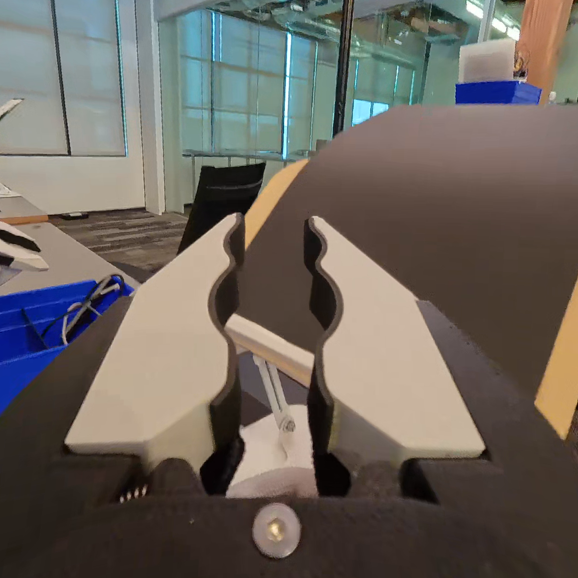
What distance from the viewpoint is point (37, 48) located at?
4107 millimetres

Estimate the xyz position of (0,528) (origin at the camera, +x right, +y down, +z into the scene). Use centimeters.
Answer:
(-3.9, 3.2, 5.4)

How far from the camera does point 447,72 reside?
4863 millimetres

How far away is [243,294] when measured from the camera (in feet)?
1.30

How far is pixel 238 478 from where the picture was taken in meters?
0.43

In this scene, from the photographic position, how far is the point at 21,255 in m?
0.48

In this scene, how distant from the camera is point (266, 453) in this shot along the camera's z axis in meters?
0.46

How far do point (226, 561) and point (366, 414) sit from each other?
0.03 m

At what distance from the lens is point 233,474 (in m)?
0.42

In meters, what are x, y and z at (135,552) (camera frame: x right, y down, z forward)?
(-0.019, 0.031, 0.049)

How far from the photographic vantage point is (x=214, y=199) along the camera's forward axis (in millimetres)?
1289

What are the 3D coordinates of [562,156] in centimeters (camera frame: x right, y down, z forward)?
(23.8, -11.9, 34.5)

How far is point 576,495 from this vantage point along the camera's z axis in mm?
62
